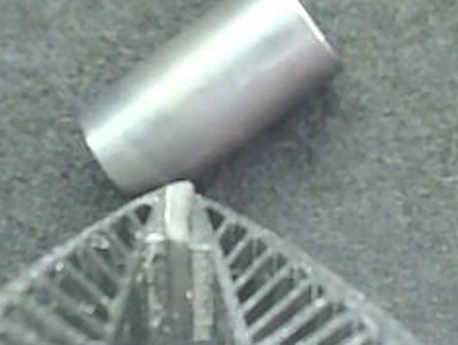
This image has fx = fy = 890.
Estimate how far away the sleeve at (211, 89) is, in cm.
14.1
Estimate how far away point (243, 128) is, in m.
0.144
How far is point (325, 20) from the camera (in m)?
0.153
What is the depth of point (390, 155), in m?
0.154
